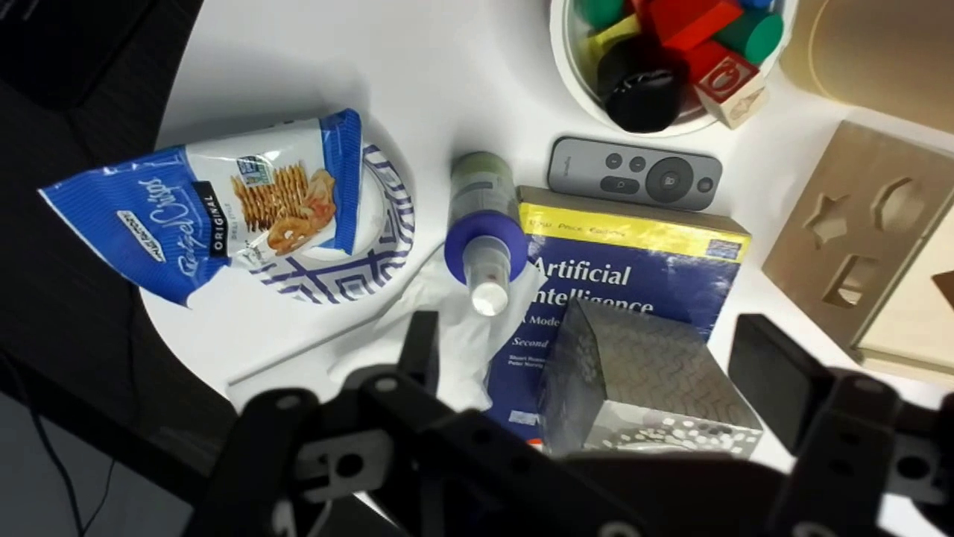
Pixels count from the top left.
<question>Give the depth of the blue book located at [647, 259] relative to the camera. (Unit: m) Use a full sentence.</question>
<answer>Seen from the camera, the blue book located at [647, 259] lies at a depth of 0.434 meters.</answer>
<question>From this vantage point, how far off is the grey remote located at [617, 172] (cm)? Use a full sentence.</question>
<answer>The grey remote located at [617, 172] appears at a camera distance of 43.6 centimeters.</answer>
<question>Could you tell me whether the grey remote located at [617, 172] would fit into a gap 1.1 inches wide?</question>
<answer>No.</answer>
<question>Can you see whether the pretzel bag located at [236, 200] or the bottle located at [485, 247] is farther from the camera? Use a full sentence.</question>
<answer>Of the pair the pretzel bag located at [236, 200] and the bottle located at [485, 247], the one farther out is the pretzel bag.</answer>
